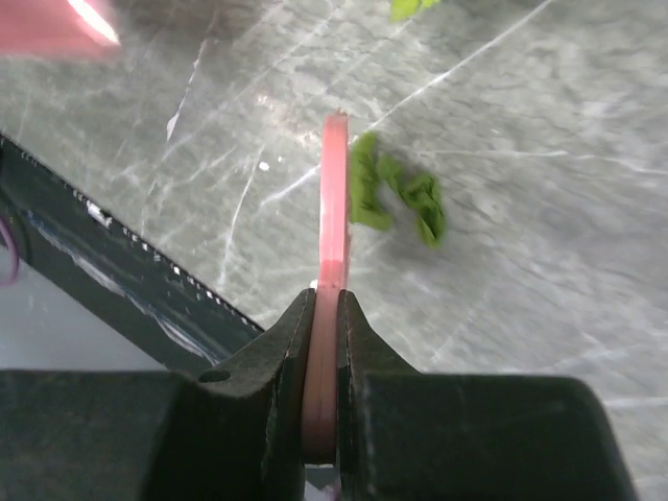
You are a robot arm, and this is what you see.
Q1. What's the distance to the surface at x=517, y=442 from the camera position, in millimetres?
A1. Somewhere near 29 millimetres.

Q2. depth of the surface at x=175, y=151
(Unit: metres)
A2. 0.345 metres.

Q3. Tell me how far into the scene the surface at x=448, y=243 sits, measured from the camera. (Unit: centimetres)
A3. Somewhere near 30.5 centimetres.

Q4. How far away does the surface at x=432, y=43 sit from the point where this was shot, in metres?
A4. I'd estimate 0.263 metres.

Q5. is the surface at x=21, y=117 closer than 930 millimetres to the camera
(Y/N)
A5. Y

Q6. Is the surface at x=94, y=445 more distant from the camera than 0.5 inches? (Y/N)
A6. Y

